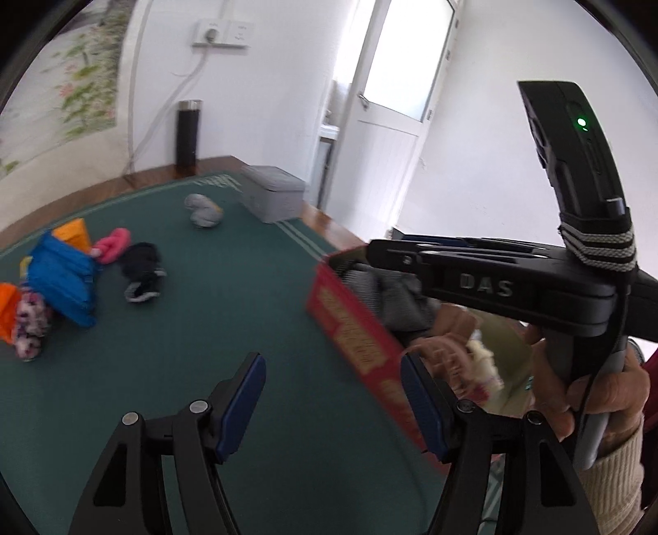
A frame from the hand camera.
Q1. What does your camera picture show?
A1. It shows a green-covered table with bundled soft items, a red box and a grey lidded box, while a person holds a black gripper device on the right.

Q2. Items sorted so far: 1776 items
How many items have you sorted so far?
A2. 1776 items

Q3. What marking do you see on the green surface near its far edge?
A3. There are thin, pale parallel stripes near its far edge.

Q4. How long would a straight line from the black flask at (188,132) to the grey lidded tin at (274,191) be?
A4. I get 0.419 m.

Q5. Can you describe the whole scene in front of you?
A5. I'm looking over a green-covered table with a cluster of colourful bundled fabric items on the left, a grey lidded box and a black cylinder near the back, and a red box of soft items on the right. A person's hand holds a black handheld gripper device on the right, and my own dark gripper jaws are at the bottom. Behind the table are white walls and a partly open white door with a bright glass pane.

